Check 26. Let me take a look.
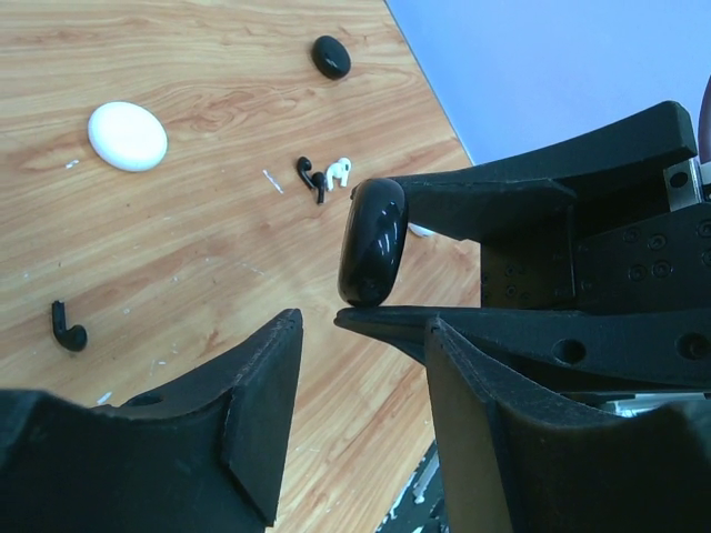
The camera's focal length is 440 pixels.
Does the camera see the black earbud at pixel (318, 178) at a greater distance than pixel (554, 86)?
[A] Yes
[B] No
B

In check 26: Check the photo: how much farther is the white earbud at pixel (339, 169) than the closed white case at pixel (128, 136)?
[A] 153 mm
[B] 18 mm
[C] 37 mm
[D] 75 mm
A

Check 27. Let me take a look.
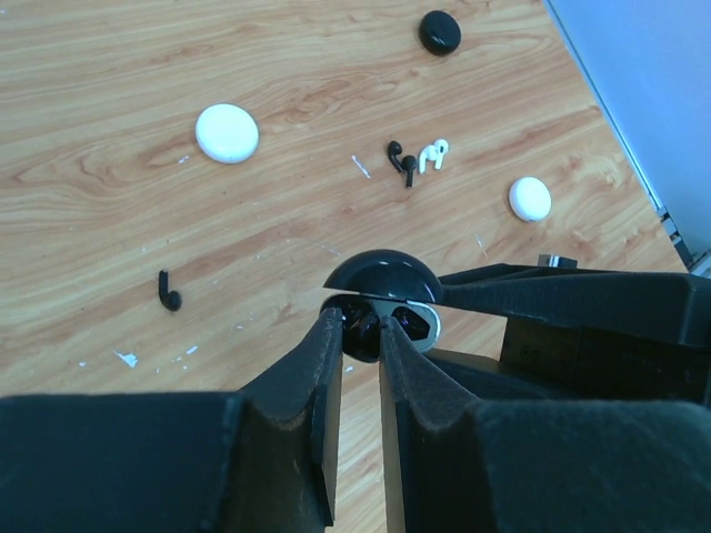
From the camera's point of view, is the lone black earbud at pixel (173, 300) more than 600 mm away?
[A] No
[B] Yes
A

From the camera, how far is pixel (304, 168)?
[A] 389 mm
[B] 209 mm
A

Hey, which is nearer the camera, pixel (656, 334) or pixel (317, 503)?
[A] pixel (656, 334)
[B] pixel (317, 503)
B

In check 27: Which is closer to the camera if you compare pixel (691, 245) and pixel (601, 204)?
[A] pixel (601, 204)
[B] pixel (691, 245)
A

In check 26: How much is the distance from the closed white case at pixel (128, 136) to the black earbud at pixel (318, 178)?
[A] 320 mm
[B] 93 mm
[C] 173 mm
C

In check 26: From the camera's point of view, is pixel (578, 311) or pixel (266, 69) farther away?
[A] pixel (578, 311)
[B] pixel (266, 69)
B

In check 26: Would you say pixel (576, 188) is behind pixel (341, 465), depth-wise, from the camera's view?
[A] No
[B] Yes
A

